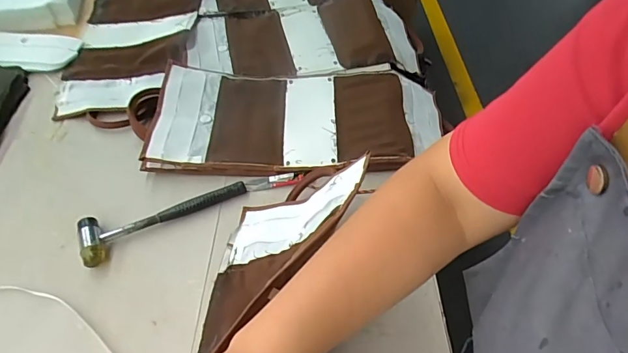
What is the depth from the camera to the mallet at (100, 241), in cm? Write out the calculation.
Opposite edges: (81, 259), (242, 181)
True size across the line of sight ~ 25.4 cm
Size in the image = sqrt((242 - 81)**2 + (259 - 181)**2) = 179 px
Focal length ~ 420 px
Distance = focal length * true size / size in the image = 420 * 25.4 / 179 = 59.6 cm
